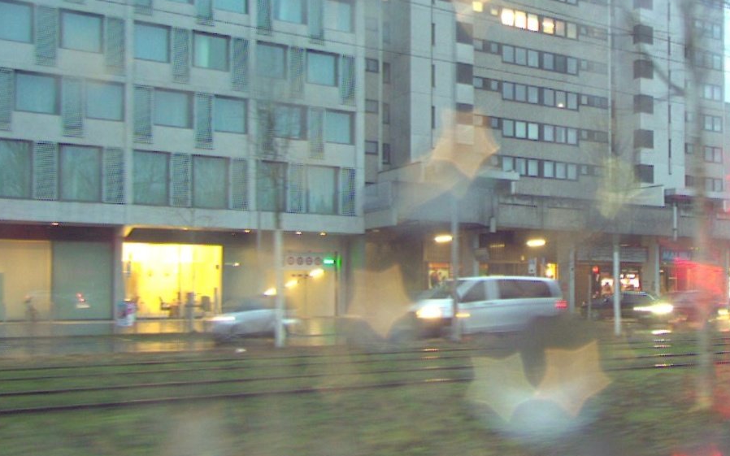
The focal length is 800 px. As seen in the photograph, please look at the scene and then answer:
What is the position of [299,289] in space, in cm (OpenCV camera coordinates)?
(-384, 353, 4768)

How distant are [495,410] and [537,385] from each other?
5.66 feet

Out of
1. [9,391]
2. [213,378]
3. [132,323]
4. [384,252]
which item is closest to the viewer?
[9,391]

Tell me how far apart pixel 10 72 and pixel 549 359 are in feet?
97.5

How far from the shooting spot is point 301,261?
42909 mm

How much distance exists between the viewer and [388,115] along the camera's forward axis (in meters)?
56.6

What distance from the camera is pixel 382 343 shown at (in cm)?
1697

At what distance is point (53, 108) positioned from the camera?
35590 millimetres

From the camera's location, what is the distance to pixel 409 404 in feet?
27.6

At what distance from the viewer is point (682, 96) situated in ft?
26.0

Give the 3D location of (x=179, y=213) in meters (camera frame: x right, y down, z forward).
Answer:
(-8.51, -0.61, 37.42)

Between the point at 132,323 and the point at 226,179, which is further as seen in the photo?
the point at 226,179

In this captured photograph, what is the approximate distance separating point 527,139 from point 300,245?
26.2 metres

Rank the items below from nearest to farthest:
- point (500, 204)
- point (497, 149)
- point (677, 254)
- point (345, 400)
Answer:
point (677, 254) → point (345, 400) → point (500, 204) → point (497, 149)

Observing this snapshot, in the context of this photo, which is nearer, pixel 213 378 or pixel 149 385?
pixel 149 385

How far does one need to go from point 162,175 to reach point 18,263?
7.30 metres

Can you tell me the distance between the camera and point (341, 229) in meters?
43.1

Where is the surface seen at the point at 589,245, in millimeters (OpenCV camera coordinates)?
(14283, 1100, 50147)

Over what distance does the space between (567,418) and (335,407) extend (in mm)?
2339

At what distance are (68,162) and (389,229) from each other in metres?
22.1

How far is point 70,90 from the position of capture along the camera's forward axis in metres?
35.8

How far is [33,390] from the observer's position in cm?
948
